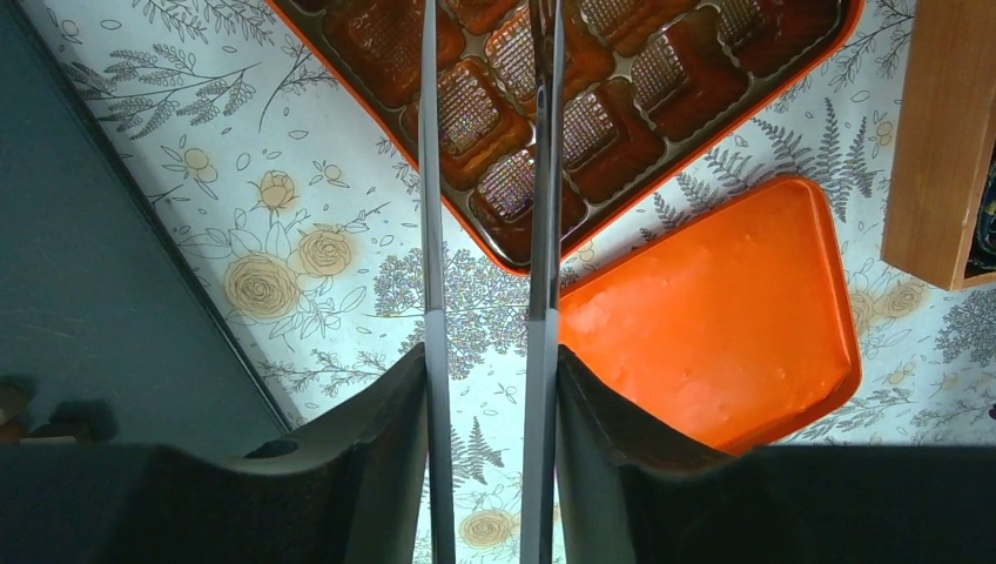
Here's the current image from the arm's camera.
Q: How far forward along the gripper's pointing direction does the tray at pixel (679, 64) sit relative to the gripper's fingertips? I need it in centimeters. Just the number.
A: 14.8
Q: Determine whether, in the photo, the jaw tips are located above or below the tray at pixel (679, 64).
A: below
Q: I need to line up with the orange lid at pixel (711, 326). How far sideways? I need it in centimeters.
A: 13.5 to the right
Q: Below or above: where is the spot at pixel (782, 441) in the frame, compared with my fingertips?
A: below
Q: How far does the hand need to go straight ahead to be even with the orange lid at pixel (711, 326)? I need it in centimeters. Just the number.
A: 10.5
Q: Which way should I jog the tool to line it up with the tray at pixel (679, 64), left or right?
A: right
